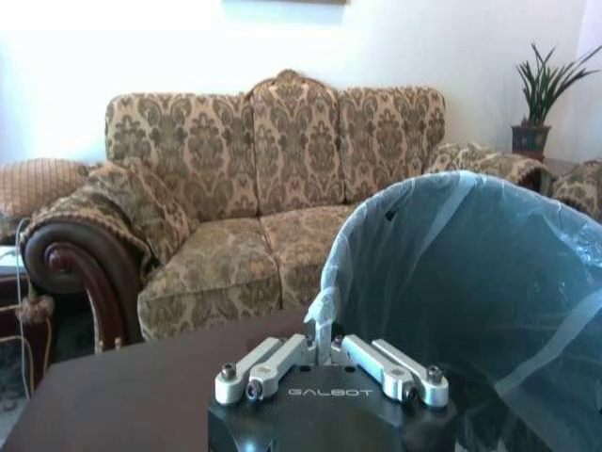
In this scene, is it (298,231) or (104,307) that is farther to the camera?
(298,231)

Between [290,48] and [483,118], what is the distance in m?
1.702

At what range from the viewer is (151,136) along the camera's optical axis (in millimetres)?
1588

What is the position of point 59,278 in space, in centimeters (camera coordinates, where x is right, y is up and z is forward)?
(-84.6, -13.2, 106.0)

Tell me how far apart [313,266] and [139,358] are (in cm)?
69.5

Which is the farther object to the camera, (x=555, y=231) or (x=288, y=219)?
(x=288, y=219)

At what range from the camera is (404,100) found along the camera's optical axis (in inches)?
77.58

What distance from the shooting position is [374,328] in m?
0.288

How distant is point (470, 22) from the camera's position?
2331mm

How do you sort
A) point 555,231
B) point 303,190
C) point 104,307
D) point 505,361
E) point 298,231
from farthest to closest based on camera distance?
point 303,190 → point 298,231 → point 104,307 → point 505,361 → point 555,231

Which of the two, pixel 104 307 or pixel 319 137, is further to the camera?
pixel 319 137

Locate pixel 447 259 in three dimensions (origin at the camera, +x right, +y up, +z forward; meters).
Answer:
(0.133, -0.022, 0.282)

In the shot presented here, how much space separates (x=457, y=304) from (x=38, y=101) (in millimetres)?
2208

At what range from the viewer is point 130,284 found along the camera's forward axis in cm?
113.5

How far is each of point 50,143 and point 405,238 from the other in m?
2.154

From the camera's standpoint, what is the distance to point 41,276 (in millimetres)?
1044

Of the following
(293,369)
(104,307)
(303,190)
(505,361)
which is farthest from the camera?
(303,190)

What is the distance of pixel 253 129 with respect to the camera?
1763 millimetres

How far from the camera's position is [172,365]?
0.710m

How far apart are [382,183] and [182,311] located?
4.334 ft

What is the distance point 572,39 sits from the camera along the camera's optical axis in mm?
2652

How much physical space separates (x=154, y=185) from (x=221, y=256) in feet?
1.343

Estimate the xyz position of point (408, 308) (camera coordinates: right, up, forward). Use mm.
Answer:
(104, -59, 301)
